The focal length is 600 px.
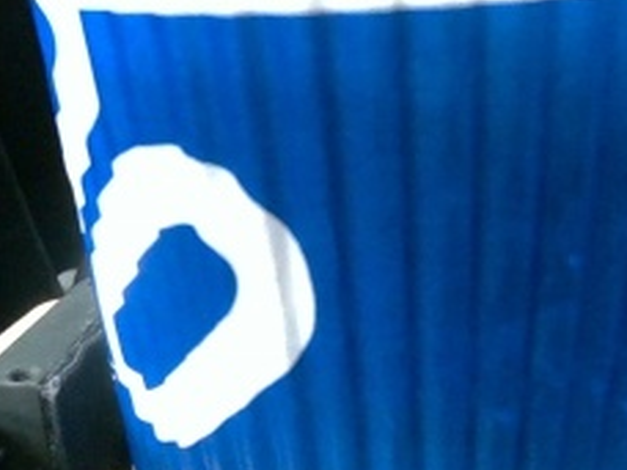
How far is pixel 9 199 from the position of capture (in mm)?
1186

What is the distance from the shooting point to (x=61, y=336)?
76 mm

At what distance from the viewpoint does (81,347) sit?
0.07 m

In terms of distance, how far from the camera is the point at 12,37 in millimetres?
1138

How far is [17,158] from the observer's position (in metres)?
1.18
